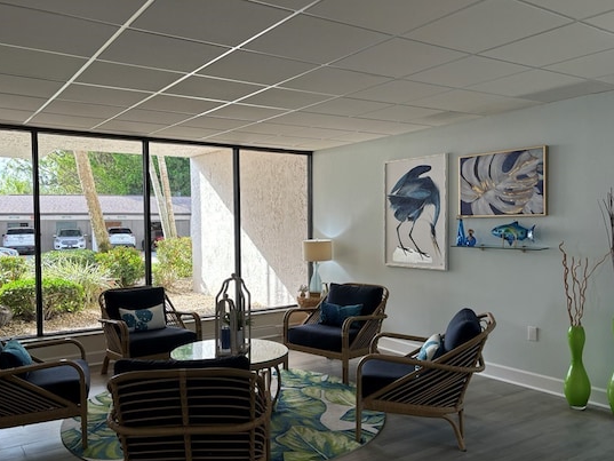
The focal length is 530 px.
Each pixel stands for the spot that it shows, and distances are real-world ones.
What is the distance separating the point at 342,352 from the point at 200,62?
283 centimetres

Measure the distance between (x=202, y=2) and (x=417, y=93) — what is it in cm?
223

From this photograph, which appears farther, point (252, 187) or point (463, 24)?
point (252, 187)

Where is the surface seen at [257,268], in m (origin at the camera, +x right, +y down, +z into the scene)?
(-0.70, 0.54, 7.53)

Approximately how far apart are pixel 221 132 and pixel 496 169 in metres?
2.89

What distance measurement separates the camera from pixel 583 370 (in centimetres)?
431

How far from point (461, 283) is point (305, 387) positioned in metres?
1.95

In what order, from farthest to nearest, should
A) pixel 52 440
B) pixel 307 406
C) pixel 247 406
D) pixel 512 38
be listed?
pixel 307 406 → pixel 52 440 → pixel 512 38 → pixel 247 406

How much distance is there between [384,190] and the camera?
251 inches

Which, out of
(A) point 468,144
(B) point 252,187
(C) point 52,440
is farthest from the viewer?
(B) point 252,187

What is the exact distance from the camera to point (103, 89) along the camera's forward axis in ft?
13.0

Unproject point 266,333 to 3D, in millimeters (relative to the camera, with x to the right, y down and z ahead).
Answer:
(-534, 1370, 7018)

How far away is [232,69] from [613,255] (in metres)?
3.16

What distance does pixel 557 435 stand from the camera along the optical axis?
3.79 m

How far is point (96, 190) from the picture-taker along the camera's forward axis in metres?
6.11

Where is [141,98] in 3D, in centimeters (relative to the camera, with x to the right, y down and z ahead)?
(-134, -106, 427)

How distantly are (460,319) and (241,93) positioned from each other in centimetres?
235

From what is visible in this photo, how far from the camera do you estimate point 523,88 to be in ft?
13.8

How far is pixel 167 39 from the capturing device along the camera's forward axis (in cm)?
292

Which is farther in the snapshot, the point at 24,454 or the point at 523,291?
the point at 523,291

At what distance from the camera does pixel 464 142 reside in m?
5.47

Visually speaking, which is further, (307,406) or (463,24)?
(307,406)

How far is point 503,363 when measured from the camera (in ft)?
16.8
